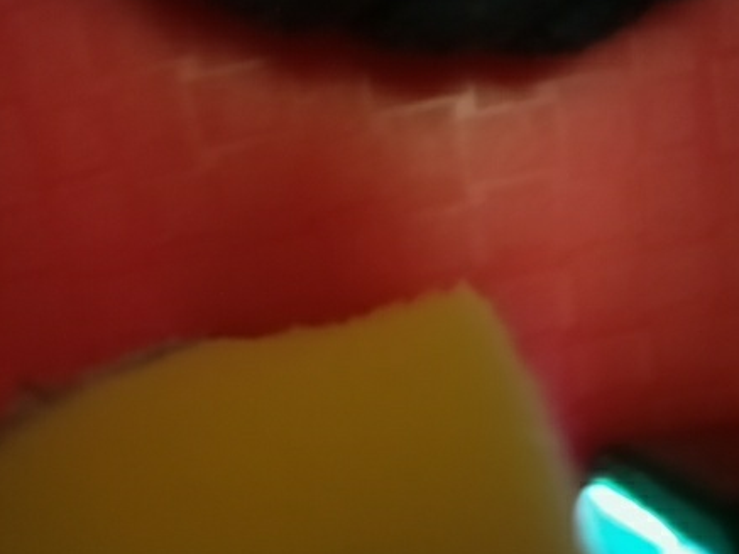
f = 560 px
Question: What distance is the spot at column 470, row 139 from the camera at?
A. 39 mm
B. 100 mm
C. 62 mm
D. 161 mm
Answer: C. 62 mm

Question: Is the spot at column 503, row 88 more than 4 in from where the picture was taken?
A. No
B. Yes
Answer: A. No

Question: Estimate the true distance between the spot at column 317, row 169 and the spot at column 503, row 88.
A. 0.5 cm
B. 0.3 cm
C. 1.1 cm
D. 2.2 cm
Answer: D. 2.2 cm

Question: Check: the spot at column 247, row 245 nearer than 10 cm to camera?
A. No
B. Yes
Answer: B. Yes

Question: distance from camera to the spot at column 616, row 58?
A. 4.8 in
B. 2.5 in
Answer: B. 2.5 in

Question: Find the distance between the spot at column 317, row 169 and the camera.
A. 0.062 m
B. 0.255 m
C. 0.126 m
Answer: A. 0.062 m

